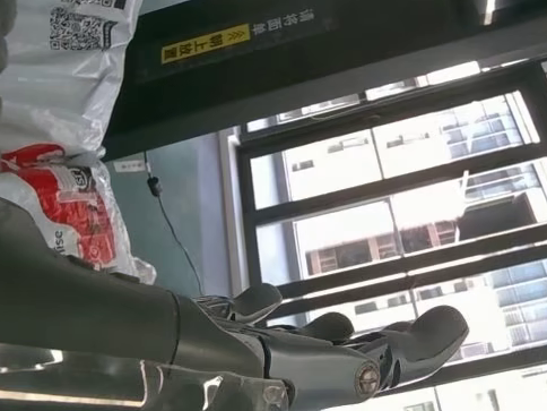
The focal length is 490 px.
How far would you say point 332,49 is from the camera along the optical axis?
0.364m

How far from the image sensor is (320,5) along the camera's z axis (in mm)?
388

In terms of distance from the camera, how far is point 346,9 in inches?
14.84

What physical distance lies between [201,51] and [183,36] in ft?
0.092

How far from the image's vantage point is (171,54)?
413mm

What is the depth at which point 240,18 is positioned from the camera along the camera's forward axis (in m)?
0.409

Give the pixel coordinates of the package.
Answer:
(70, 48)

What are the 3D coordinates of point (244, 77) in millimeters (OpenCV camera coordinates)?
(-21, -98, 379)

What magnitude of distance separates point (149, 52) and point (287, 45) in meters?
0.122

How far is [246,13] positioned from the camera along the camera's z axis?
16.16 inches

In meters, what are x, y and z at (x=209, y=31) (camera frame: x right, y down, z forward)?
(-0.052, -0.145, 0.413)

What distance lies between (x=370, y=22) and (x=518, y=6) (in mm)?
107

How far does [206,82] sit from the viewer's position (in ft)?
1.275

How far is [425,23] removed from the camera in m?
0.346

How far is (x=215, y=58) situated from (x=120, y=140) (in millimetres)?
99
